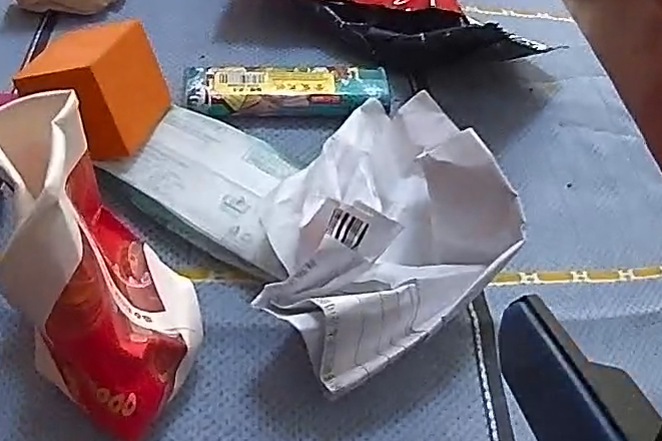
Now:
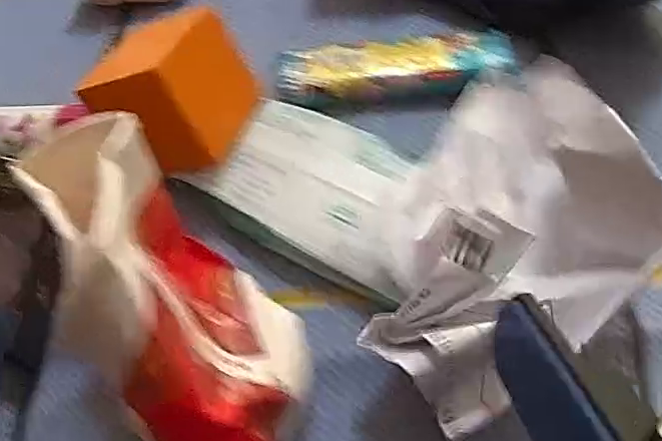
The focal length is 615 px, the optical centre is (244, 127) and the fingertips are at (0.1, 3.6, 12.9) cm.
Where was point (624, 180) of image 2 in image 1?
[481, 192]
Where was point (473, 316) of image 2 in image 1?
[350, 289]
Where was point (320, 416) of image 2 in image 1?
[207, 372]
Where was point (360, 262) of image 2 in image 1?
[249, 244]
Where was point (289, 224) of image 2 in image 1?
[190, 209]
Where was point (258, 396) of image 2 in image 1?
[162, 342]
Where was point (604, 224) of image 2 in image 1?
[462, 227]
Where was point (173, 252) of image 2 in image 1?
[95, 222]
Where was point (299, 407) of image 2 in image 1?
[190, 362]
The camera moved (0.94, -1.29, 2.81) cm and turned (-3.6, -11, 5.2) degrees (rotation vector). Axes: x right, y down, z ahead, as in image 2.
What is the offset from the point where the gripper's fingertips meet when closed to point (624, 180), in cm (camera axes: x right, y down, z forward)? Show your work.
Match in image 1: (481, 192)
Lens distortion: too large to triangulate
Depth by eye ≈ 12.5 cm
Right of the camera ≈ 9.0 cm
Down from the camera ≈ 1.3 cm
Offset = (right, down, depth) − fingertips = (9.0, 1.3, 12.5) − (0.1, 3.6, 12.9) = (8.9, -2.3, -0.4) cm
If I closed now, would that point be between the fingertips? no
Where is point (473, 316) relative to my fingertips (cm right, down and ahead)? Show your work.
Match in image 1: (350, 289)
Lens distortion: too large to triangulate
Depth by eye ≈ 12.2 cm
Right of the camera ≈ 4.9 cm
Down from the camera ≈ 4.1 cm
Offset = (right, down, depth) − fingertips = (4.9, 4.1, 12.2) − (0.1, 3.6, 12.9) = (4.8, 0.5, -0.7) cm
If I closed now, would that point be between the fingertips? maybe
